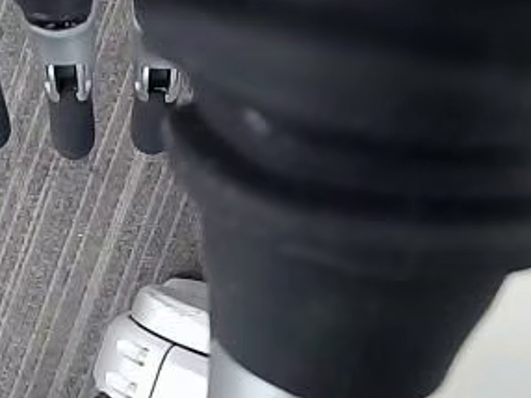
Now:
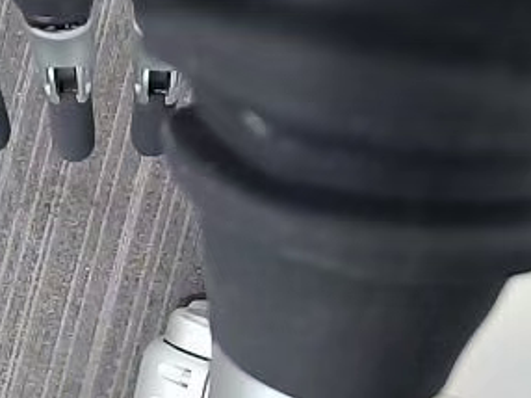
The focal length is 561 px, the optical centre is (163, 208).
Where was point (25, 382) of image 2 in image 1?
[8, 342]
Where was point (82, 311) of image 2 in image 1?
[71, 277]
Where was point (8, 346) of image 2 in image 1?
out of view
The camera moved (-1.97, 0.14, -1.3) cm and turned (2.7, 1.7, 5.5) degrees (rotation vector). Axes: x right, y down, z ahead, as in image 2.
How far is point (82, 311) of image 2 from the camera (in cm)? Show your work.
Match in image 1: (71, 277)
Lens distortion: small
Without the rotation = (71, 277) rotated by (-2.7, -1.7, -5.5) degrees = (62, 314)
Shift in x = 62 - 82 = -20 px
Pixels from centre = 62 - 163 = -101 px
Depth = (focal length * move right - pixels from centre * move ahead) / shift = (561 * (-1.97) - (-101) * (-1.3)) / (-20) = (-1105.17 - 131.3) / (-20) = -1236.47 / (-20) = 61.8 cm
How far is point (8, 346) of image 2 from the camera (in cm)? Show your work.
Match in image 1: out of view, so can't triangulate
Estimated depth ~ 61.4 cm
